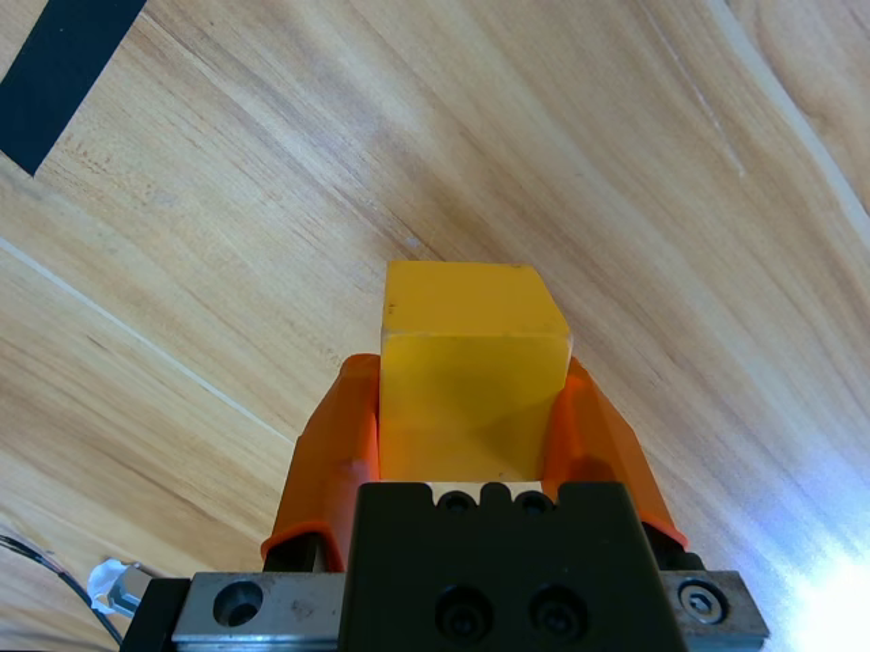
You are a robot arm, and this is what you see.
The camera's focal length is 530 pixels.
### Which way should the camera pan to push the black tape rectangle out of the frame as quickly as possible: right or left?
Right

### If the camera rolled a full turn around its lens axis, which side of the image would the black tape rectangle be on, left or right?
Left

